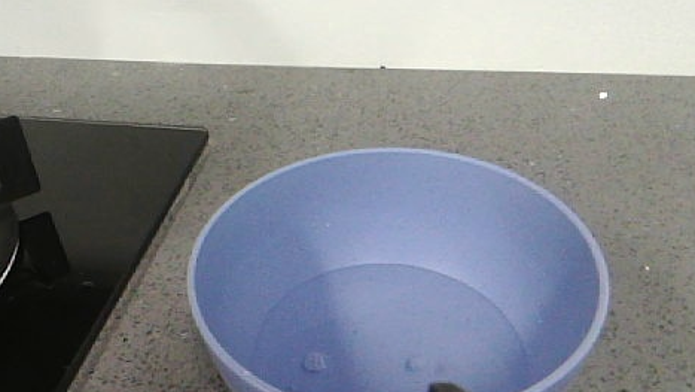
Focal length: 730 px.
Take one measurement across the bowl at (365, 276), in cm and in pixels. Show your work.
Real size ≈ 14.4 cm
Edges: (220, 370), (588, 230)
Size in the image = sqrt((588 - 220)^2 + (370 - 230)^2) = 394 px
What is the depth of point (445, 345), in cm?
31.2
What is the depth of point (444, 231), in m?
0.328
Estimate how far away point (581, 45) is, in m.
0.493
